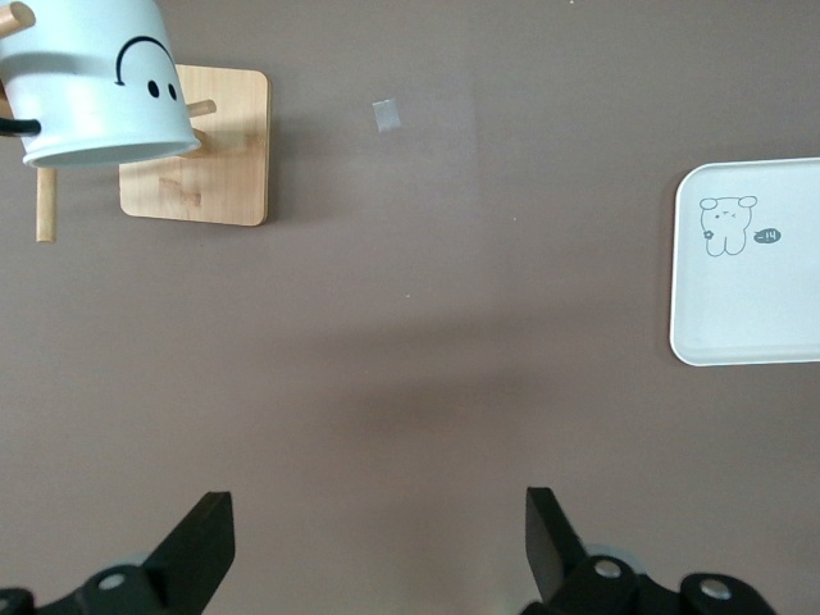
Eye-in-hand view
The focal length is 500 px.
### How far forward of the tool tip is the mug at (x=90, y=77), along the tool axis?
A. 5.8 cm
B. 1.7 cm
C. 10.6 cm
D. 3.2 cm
C

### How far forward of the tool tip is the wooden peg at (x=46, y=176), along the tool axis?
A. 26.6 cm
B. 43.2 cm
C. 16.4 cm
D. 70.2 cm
C

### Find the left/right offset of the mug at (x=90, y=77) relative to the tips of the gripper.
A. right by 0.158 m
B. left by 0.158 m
B

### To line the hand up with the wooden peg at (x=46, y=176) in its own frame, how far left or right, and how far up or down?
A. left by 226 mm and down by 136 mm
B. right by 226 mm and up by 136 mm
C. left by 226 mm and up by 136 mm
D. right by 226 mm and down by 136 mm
C

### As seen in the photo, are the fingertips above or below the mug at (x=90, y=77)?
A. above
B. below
B

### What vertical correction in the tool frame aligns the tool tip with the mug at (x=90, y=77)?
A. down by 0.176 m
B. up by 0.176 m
B

